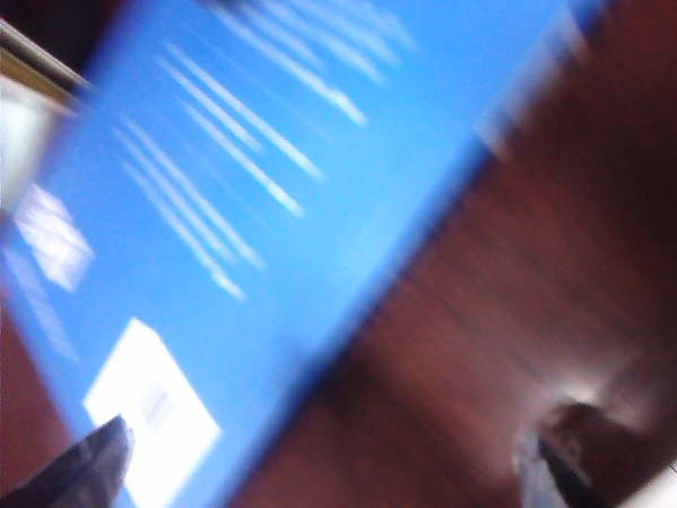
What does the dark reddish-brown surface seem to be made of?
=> Polished wood
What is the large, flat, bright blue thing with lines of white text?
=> It looks like a blue book seen from its cover.
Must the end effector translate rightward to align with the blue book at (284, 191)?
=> No.
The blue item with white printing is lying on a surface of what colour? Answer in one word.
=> Brown
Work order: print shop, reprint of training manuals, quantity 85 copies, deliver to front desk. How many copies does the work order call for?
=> 85 copies
